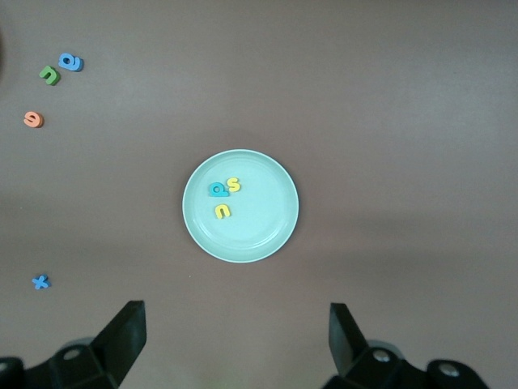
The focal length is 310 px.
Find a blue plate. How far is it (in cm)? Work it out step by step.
Pixel: (260, 224)
Opposite edges: (200, 165), (281, 247)
Apparent size = sqrt((281 - 200)**2 + (247 - 165)**2) = 115 px
True size ~ 19.9 cm
Depth = focal length * true size / apparent size = 310 * 19.9 / 115 = 53.6 cm
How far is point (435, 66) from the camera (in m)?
0.521
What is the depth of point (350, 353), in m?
0.114
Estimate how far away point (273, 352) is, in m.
0.613
